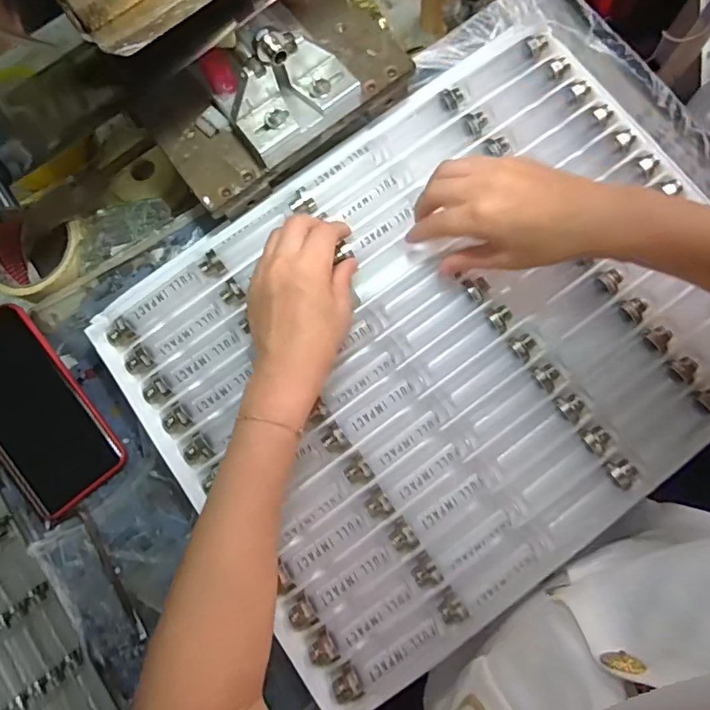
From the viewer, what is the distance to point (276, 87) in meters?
0.346

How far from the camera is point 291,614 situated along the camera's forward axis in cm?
36.0

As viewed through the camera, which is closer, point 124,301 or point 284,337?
point 284,337

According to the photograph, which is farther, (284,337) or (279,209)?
(279,209)

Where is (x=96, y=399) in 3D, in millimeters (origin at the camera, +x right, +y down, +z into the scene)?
(-209, 33, 416)

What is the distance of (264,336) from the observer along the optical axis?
1.061 feet

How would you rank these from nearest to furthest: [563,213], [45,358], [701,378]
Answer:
[563,213] → [701,378] → [45,358]

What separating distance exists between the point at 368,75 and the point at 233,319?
0.219 metres

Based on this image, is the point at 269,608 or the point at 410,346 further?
the point at 410,346

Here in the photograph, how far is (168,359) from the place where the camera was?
0.385 meters

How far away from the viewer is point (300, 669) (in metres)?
0.360

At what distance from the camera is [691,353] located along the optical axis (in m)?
0.362

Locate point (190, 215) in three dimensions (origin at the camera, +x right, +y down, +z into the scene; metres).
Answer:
(-0.143, -0.122, 0.428)

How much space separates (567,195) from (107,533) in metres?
0.411

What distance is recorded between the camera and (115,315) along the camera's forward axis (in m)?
0.390

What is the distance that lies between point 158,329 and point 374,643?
0.274 m

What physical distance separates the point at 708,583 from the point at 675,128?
35.2 centimetres

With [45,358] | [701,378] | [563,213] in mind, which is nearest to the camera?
[563,213]

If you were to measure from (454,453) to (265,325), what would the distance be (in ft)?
0.525

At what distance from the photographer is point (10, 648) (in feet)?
2.092

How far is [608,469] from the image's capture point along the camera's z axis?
0.365m

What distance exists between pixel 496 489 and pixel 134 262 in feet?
1.128

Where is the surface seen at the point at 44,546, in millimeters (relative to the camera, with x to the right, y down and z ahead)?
(-235, 142, 402)
